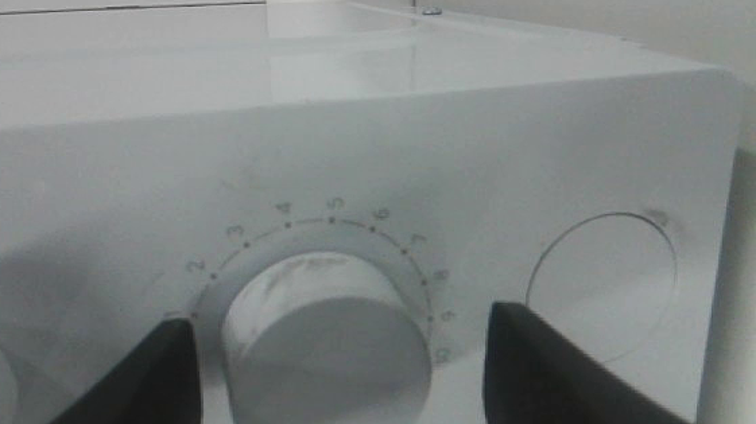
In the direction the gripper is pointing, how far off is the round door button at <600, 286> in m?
About 0.022 meters
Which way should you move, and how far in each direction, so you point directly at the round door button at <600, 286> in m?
Right by 0.058 meters, up by 0.002 meters
